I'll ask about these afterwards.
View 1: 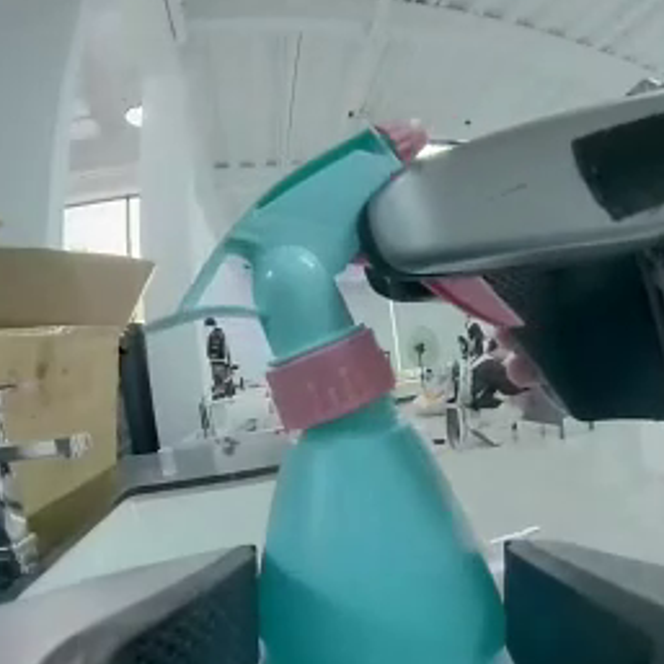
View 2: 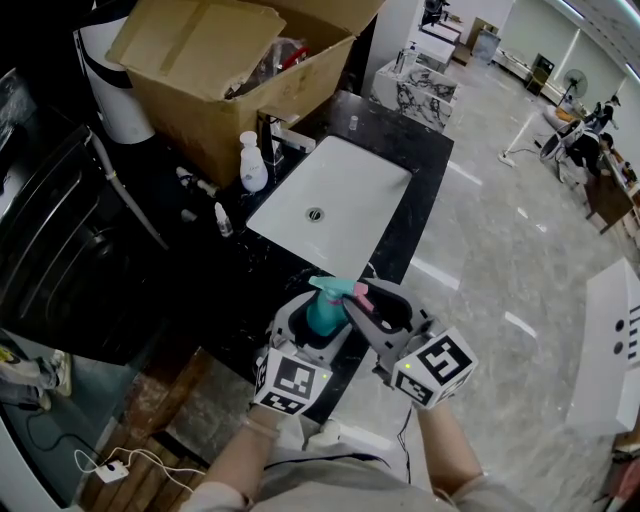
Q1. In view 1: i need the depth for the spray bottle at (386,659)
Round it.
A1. 3 in

